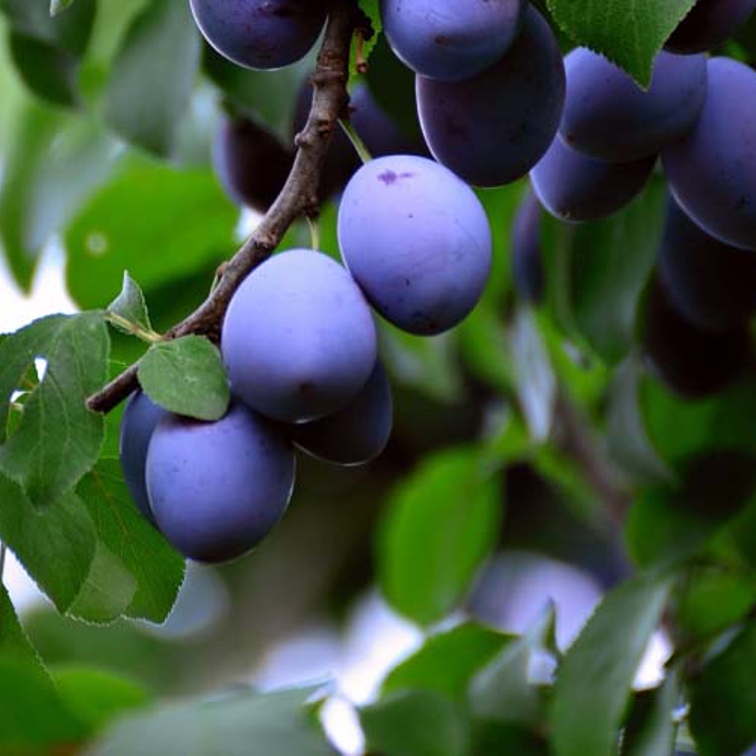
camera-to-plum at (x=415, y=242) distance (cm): 53
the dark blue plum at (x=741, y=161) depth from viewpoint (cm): 61
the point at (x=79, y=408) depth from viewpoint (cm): 52
